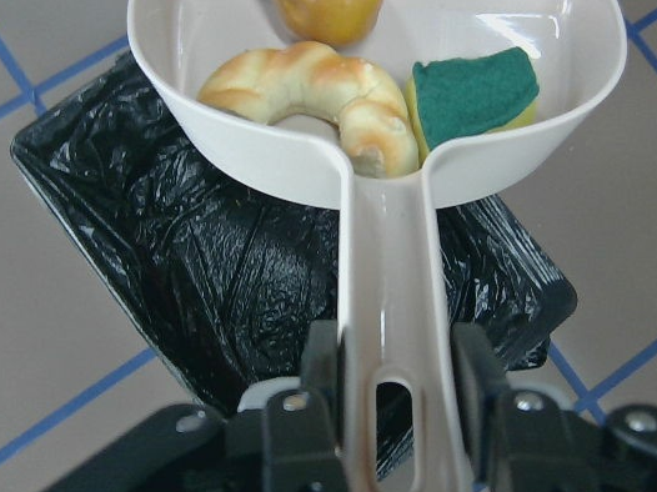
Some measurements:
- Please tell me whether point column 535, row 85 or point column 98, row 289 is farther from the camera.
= point column 98, row 289
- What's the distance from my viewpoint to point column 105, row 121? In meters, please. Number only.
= 0.46
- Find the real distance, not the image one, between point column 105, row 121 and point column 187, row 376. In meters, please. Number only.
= 0.21
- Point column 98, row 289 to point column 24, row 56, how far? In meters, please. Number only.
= 0.22
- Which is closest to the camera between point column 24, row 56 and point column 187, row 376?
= point column 187, row 376
